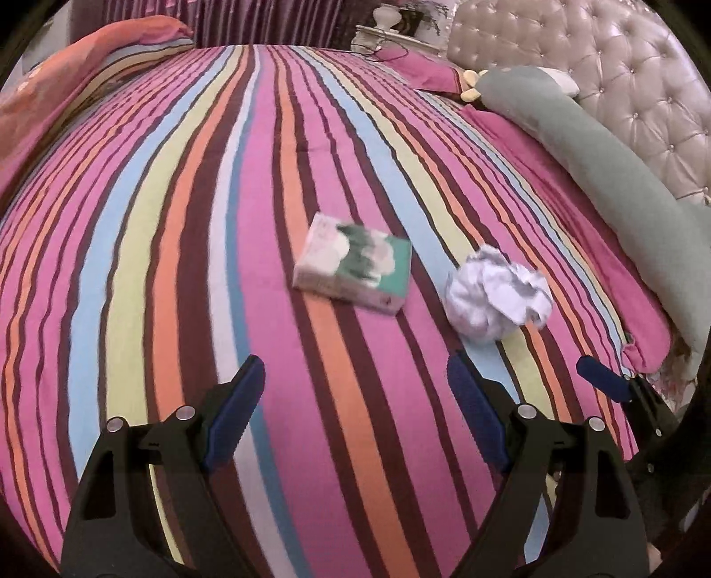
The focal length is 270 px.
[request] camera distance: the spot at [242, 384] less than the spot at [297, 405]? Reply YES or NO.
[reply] YES
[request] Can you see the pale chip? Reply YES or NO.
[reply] NO
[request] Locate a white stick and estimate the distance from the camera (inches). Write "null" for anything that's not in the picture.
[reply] null
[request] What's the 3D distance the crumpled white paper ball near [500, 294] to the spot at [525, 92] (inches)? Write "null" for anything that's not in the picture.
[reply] about 23.3 inches
